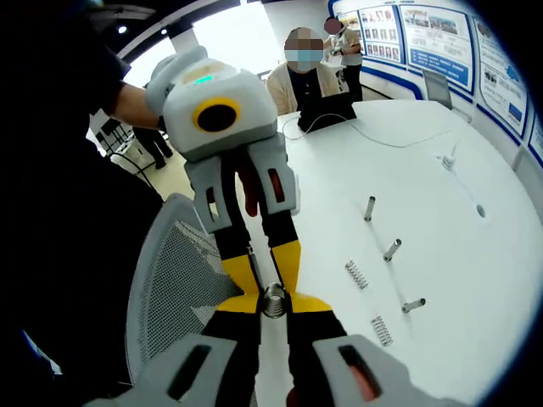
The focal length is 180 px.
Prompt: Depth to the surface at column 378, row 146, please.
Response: ~43.3cm.

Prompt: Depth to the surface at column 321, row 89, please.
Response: ~80.1cm.

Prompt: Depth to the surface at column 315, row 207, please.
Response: ~36.0cm.

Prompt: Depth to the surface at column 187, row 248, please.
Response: ~27.6cm.

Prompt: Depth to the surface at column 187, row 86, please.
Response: ~6.7cm.

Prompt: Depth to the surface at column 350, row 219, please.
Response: ~32.1cm.

